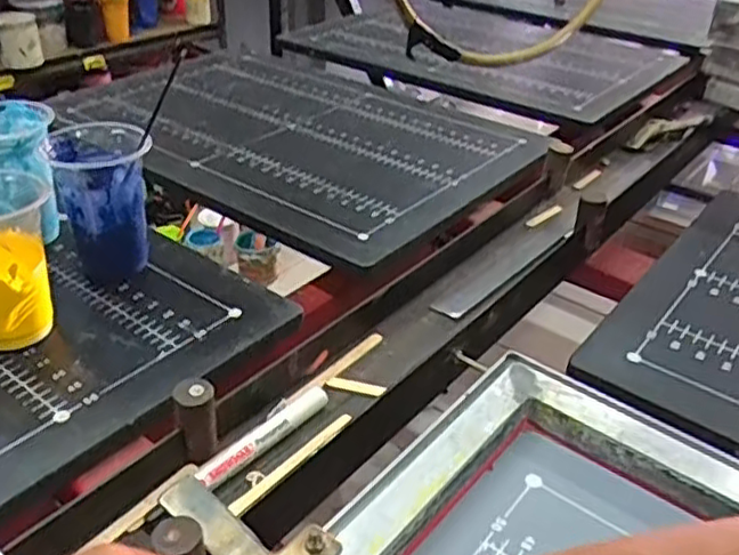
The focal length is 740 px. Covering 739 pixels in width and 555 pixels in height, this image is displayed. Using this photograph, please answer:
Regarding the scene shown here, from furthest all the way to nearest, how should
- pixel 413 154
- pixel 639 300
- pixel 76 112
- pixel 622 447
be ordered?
pixel 76 112 > pixel 413 154 > pixel 639 300 > pixel 622 447

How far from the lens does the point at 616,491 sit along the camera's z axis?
1.537 ft

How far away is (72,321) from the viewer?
0.600 meters

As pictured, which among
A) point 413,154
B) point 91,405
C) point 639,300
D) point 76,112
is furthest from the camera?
point 76,112

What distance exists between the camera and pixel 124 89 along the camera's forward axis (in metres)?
1.067

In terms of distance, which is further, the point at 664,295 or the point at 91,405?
the point at 664,295

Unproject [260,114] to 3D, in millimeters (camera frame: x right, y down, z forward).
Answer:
(-151, -226, 1027)

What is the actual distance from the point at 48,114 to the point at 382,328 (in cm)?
37.0

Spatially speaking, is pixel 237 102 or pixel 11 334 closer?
pixel 11 334

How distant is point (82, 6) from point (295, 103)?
141.8 cm

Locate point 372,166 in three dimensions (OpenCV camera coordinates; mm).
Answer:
(3, -133, 884)

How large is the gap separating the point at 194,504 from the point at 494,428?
0.641ft

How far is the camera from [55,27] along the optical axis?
2.145 meters

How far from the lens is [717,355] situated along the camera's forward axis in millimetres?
590

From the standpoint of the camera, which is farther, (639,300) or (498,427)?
(639,300)

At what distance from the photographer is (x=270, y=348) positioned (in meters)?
0.590

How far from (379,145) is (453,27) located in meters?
0.732

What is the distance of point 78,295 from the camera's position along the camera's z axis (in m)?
0.627

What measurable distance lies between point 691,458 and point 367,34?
1.114 m

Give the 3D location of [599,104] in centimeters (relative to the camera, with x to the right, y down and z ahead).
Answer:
(34.8, -26.1, 111.7)

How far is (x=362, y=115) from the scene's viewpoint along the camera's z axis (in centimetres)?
102.7

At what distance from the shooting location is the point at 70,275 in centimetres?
66.8

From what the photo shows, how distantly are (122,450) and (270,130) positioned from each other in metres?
0.568
